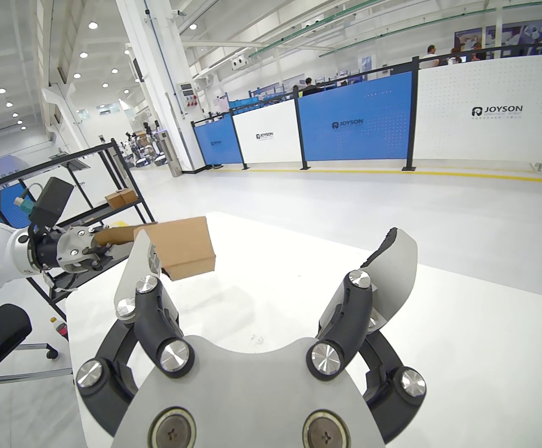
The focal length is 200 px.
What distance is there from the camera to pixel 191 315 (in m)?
0.440

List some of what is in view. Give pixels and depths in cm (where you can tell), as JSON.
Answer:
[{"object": "carton", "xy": [182, 246]}, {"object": "table", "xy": [297, 297], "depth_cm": 40.9}]

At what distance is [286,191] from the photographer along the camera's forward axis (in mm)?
2631

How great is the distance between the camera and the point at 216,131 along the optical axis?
158.27 inches

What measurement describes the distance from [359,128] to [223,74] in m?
4.669

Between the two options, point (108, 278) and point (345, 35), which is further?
point (345, 35)

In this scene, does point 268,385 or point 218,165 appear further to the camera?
point 218,165

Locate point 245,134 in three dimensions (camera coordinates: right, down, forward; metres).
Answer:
(-0.242, -1.578, 3.643)

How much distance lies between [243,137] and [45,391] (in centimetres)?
375.4

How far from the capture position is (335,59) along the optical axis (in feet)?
13.410

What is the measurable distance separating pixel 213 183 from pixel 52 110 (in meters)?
4.472

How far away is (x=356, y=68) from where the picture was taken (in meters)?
3.925

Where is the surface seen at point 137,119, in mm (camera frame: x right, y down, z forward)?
(-3097, -2638, 5126)

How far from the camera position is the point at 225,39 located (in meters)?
4.830

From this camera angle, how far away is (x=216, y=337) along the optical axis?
1.238 ft

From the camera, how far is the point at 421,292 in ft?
1.127

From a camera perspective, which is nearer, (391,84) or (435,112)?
(435,112)

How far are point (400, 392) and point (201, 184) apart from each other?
13.312 ft
